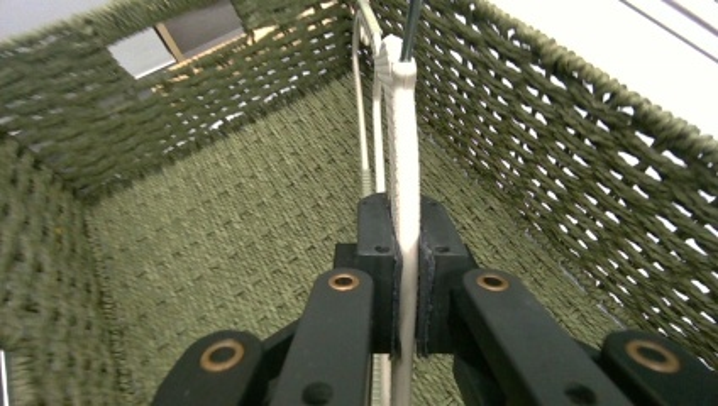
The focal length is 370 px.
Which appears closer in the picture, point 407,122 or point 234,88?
point 407,122

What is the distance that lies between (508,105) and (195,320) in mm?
219

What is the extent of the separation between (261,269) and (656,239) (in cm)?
20.9

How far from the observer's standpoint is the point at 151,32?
1188 mm

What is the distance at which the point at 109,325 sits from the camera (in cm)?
22.7

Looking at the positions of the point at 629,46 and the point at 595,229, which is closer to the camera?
the point at 595,229

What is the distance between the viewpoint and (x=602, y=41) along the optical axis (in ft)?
1.06

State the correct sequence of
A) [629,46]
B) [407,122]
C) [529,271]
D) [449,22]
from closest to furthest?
[407,122] → [449,22] → [529,271] → [629,46]

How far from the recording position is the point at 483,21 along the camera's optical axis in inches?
6.91

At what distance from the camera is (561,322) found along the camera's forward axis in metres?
0.20

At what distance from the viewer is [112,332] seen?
0.23 m

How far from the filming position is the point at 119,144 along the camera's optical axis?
0.27 m

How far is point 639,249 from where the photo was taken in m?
0.17

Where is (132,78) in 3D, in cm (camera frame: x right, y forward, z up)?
(-14.9, 23.9, 8.2)

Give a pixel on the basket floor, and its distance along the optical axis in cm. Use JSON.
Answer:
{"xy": [210, 246], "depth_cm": 25.0}

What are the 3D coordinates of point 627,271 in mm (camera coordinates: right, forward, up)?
(132, 180, -34)

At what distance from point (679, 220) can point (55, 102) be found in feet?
1.09

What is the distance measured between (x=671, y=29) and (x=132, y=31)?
426mm
